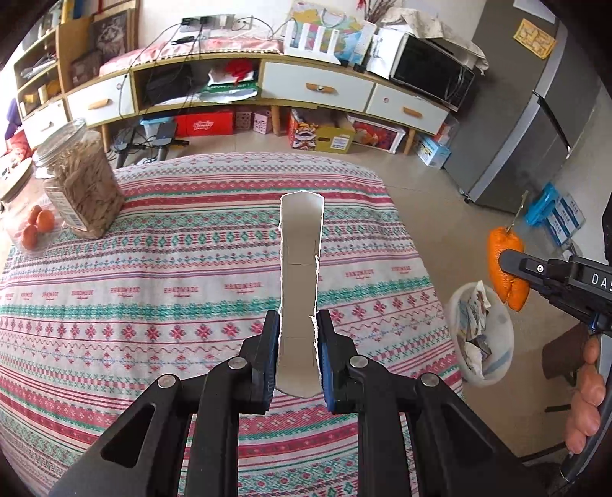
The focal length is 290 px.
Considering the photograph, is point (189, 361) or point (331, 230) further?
point (331, 230)

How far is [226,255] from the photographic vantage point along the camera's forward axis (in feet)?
0.881

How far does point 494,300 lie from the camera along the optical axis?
0.331 metres

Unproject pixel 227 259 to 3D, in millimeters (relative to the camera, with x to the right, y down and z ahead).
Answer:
(-83, 1, 266)

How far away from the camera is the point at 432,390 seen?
0.177 ft

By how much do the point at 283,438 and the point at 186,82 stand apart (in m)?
1.128

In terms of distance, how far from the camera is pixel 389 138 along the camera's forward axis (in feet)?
3.562

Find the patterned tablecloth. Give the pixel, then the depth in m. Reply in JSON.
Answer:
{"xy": [153, 298], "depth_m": 0.220}

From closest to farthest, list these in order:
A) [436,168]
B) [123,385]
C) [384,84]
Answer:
[123,385] → [384,84] → [436,168]

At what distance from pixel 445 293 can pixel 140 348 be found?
852 mm

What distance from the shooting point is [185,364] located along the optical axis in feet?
0.636

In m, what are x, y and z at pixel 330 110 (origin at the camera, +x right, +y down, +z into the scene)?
(0.166, -0.775, 1.052)

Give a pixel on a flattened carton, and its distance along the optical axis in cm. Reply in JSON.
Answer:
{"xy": [300, 268], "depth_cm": 10.4}

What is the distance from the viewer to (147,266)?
0.770 feet

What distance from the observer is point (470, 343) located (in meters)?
0.301

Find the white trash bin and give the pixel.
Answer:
[493,344]

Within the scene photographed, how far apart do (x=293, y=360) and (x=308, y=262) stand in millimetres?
44

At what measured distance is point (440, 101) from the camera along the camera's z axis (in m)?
0.852

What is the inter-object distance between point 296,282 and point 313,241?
2.0 centimetres

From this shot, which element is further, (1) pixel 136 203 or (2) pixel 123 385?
(1) pixel 136 203
